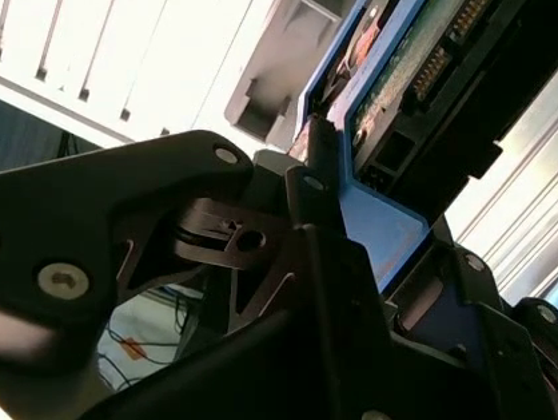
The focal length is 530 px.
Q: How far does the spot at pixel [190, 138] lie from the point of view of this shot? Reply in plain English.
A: 4.3 in.
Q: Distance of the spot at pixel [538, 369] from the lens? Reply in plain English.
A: Depth: 3.5 in.
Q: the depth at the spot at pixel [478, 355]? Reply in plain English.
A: It's roughly 3.5 in from the lens.
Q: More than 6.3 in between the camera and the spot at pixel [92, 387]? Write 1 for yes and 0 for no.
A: 0
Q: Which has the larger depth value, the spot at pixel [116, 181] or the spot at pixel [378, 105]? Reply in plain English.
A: Probably the spot at pixel [378, 105].
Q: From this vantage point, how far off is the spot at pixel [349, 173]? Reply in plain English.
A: It's roughly 5.2 in from the lens.
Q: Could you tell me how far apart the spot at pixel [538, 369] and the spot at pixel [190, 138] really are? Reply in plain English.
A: About 3.1 in, straight-line.
